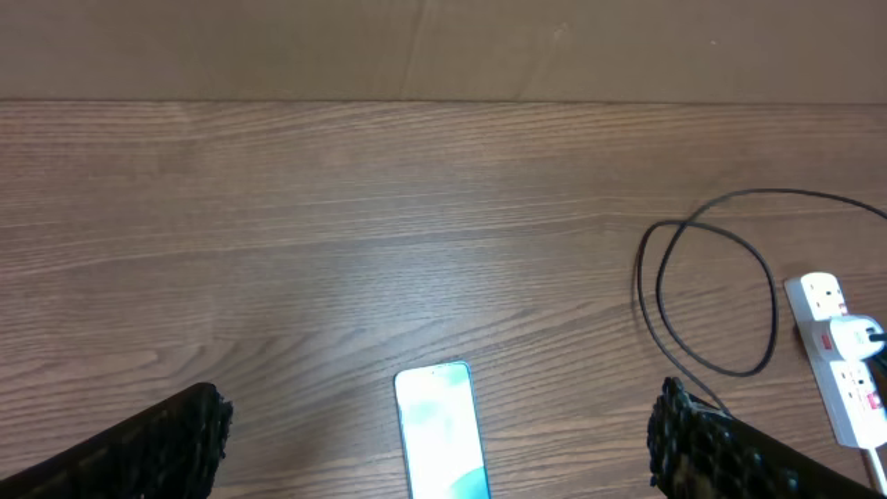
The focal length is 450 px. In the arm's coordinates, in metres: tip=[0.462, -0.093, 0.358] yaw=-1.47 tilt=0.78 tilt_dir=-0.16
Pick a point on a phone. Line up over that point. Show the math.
Phone: at (433, 388)
Where the gripper would land: (350, 388)
Offset right in the picture ≈ 0.079 m
Offset up in the picture ≈ 0.000 m
Picture right, in the arm's axes = (cos(yaw), sin(yaw)) = (cos(-1.47), sin(-1.47)) = (0.101, -0.995)
Picture up, in the arm's axes = (-sin(yaw), cos(yaw)) = (0.995, 0.101)
Move = offset right × picture right + offset up × picture up = 0.079 × (0.101, -0.995) + 0.000 × (0.995, 0.101) = (0.008, -0.079) m
New position = tip + move = (0.462, -0.093) + (0.008, -0.079) = (0.470, -0.172) m
Distance to move = √(0.008² + (-0.079)²) = 0.079 m
Lined up to begin with (within 0.02 m)? 0.079 ≥ 0.02, so no
